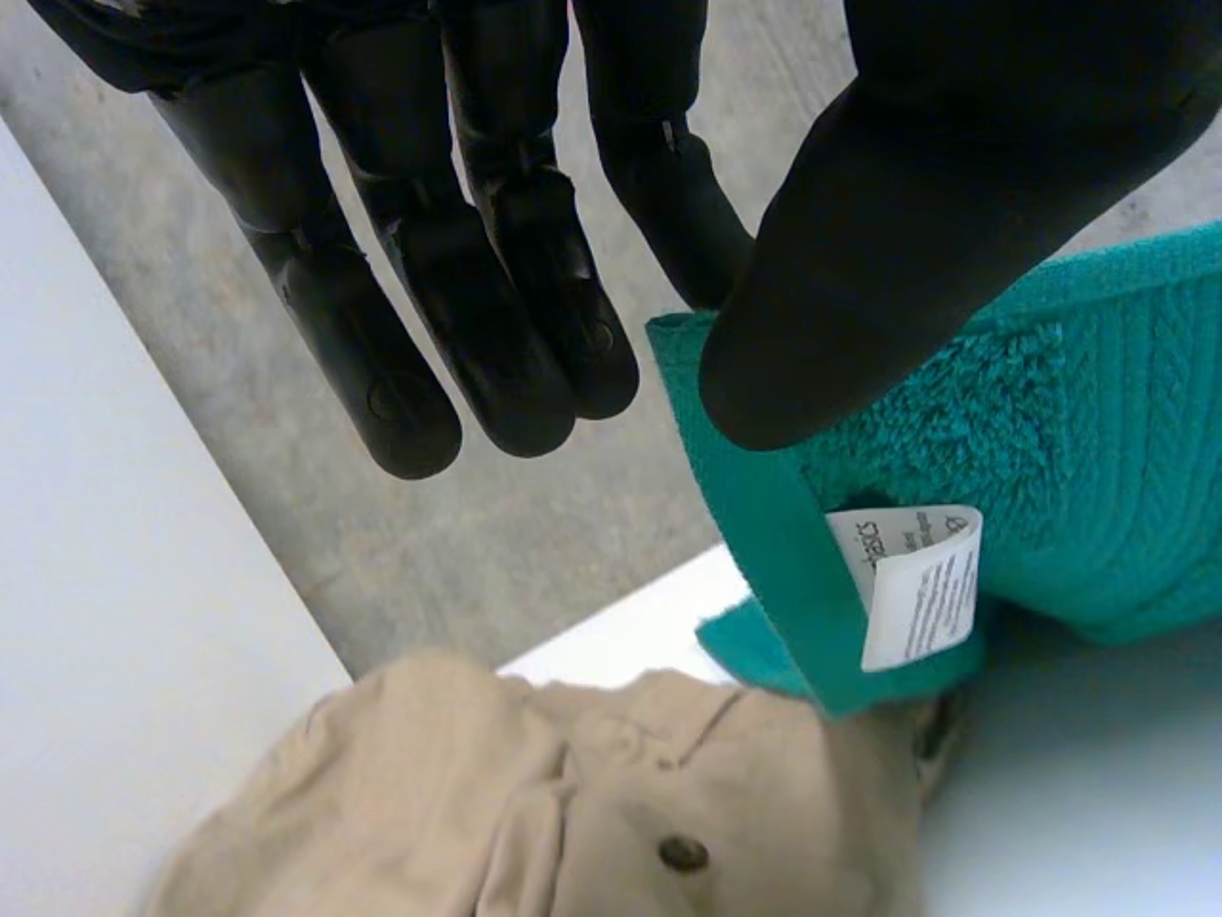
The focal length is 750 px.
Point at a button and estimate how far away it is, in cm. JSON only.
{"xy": [684, 853], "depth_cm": 23.5}
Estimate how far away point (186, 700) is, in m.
0.412
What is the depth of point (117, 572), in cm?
42.1
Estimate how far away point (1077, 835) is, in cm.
19.9
